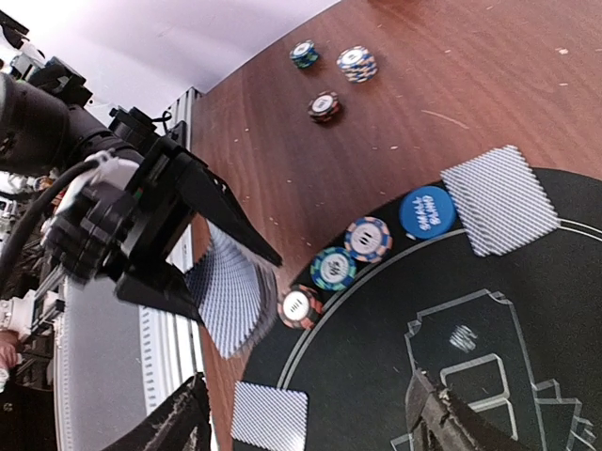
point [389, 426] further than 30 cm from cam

no

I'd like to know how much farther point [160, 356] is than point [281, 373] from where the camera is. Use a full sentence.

Relative to point [281, 373], point [160, 356] is further back by 9.1 cm.

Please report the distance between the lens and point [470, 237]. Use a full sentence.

Measured from the camera, point [470, 237] is 23.5 cm away.

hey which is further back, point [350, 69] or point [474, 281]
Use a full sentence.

Between point [350, 69] and point [474, 281], the more distant from the lens is point [350, 69].

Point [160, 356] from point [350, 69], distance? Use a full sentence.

Going straight from point [160, 356] to point [350, 69] covers 43.9 cm.

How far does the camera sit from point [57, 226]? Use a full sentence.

The scene depth at point [57, 226] is 9.0 cm.

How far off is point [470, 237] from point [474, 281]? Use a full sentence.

The actual distance between point [474, 281] and point [470, 237] is close to 3.6 cm.

